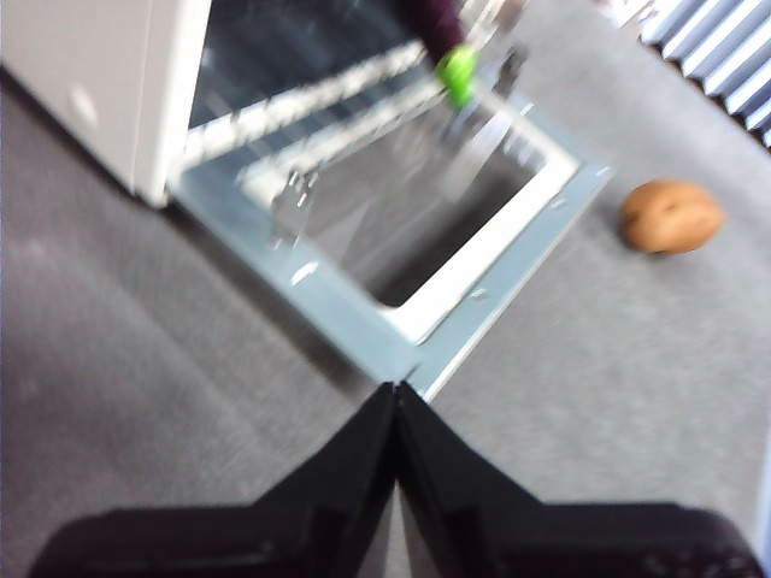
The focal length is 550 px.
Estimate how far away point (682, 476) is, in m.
0.360
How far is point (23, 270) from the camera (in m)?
0.254
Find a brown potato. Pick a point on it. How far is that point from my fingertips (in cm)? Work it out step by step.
Where the fingertips would meet: pixel (399, 421), depth ≈ 12.3 cm
Brown potato: pixel (667, 216), depth ≈ 44.0 cm
Ahead = object depth − fingertip depth = 44.0 − 12.3 = 31.7 cm
Right of the fingertips ≈ 21.8 cm
Down from the fingertips ≈ -8.9 cm
Total distance = √(ahead² + right² + down²) = √(31.7² + 21.8² + (-8.9)²) = 39.5 cm
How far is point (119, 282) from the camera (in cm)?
27.0
